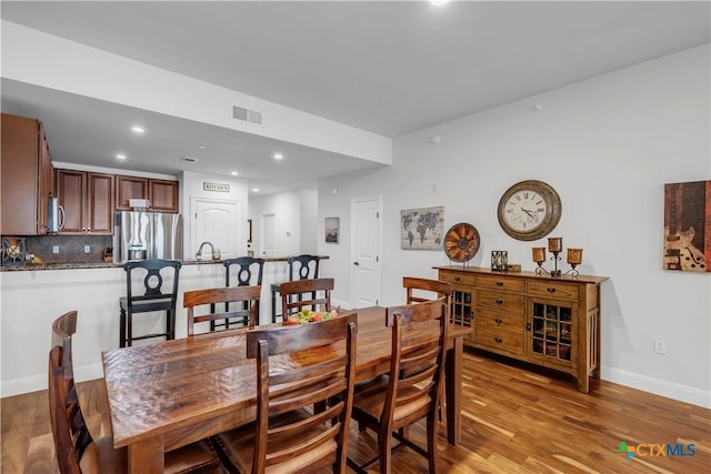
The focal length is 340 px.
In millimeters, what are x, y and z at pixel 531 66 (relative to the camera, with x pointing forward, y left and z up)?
(3074, -1606, 1561)

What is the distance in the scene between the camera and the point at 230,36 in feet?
8.55

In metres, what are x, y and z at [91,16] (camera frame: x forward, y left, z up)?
(2.35, 1.84, 1.54)

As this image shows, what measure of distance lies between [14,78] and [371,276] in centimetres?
458

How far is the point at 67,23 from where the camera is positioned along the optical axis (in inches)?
95.6

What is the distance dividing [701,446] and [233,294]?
3.19m

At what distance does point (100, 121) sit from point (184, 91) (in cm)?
95

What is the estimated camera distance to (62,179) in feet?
17.7

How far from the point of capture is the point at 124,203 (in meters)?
5.86

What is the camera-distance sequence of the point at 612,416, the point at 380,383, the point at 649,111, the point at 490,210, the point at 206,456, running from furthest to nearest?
the point at 490,210 > the point at 649,111 > the point at 612,416 > the point at 380,383 > the point at 206,456

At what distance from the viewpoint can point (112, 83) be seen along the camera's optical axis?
9.25ft

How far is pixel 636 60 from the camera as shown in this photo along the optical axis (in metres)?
3.00

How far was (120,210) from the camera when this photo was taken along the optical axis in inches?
229

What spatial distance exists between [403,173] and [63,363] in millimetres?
4571

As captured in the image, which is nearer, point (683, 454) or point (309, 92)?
point (683, 454)

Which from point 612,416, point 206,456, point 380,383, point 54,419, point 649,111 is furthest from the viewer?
point 649,111

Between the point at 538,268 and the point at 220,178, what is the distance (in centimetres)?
560

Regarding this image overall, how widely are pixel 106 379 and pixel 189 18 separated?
237cm

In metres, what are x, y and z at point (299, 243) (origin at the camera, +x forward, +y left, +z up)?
(8.42, 1.40, -0.17)

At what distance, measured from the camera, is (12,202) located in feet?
8.78

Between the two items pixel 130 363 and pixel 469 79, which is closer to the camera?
pixel 130 363

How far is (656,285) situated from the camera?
117 inches

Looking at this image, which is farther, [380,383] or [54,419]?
[380,383]
